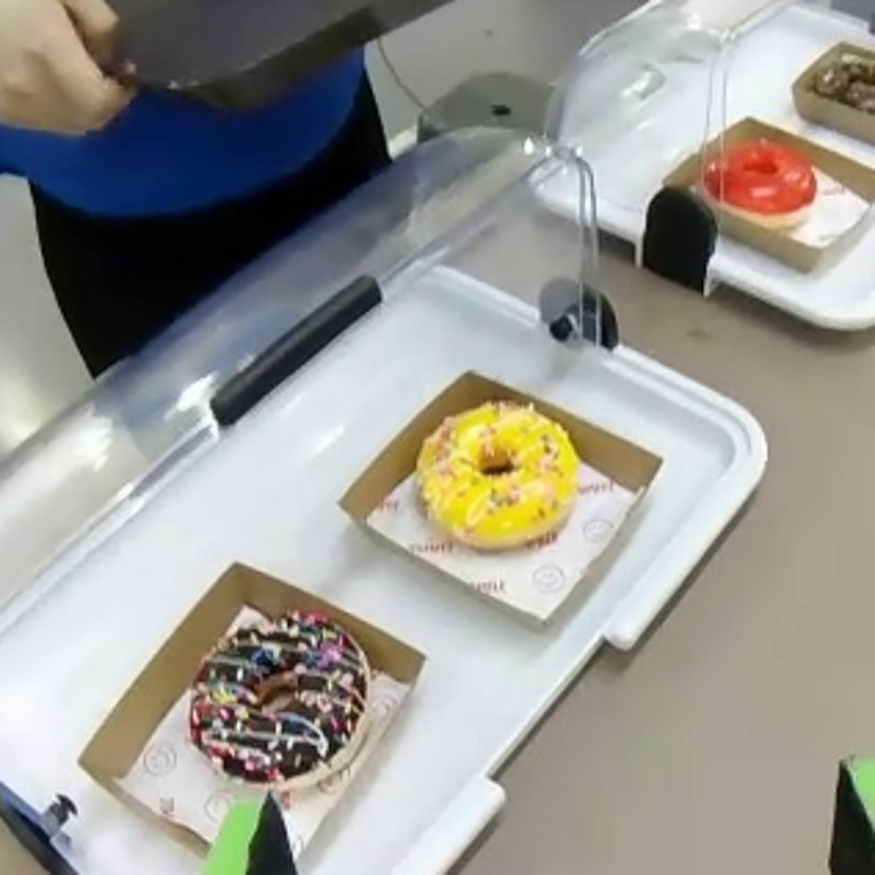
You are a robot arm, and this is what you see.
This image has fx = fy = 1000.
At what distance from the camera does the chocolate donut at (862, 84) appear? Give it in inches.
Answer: I'd estimate 33.2 in.
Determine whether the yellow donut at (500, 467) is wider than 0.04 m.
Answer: yes
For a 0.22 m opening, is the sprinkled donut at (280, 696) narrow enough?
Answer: yes
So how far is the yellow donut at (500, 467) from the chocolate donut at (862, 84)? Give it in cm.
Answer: Just about 55.6 cm.
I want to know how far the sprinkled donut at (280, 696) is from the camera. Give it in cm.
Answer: That's 47.4 cm.
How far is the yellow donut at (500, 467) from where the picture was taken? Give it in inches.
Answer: About 23.1 in.
